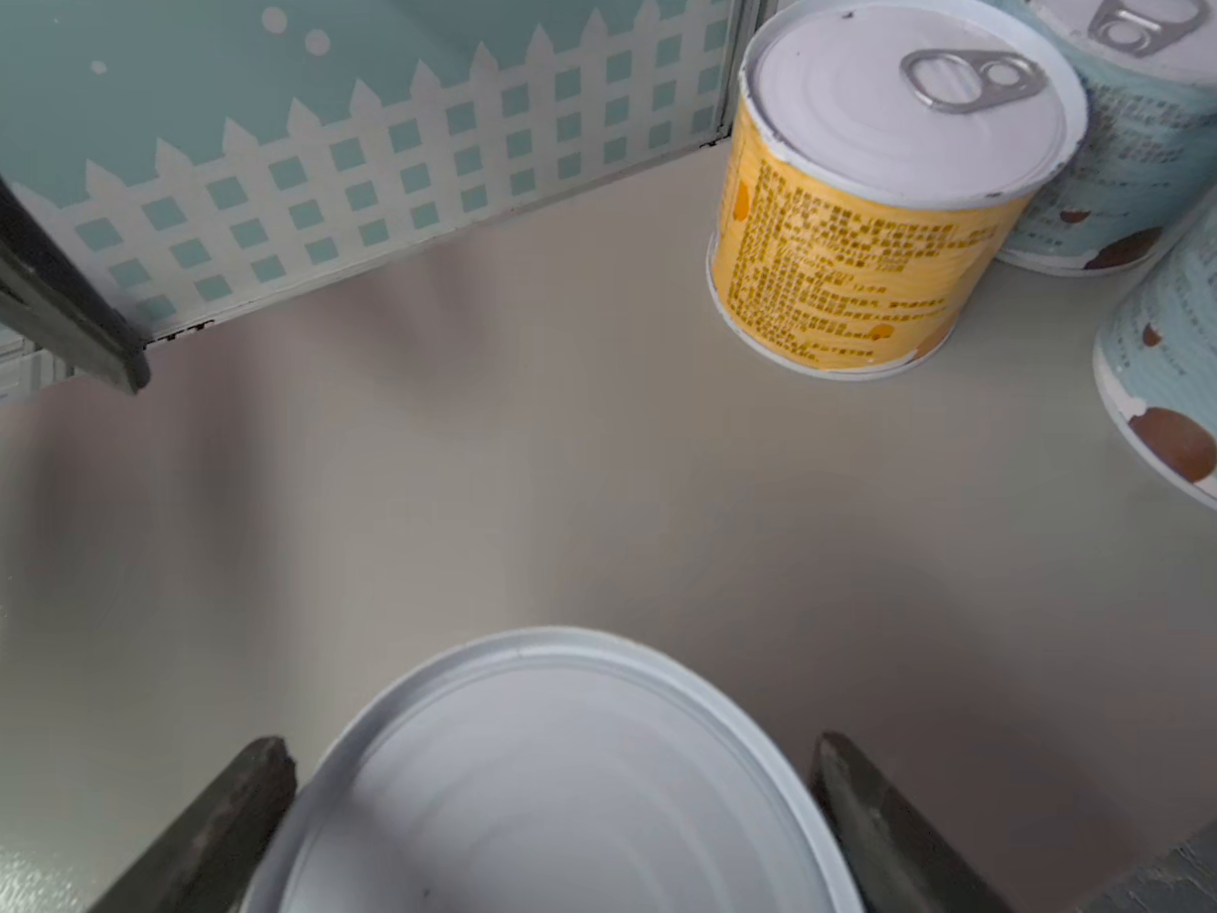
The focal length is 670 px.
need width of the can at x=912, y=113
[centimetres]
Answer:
6.9
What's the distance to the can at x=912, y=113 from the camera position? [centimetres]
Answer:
15.2
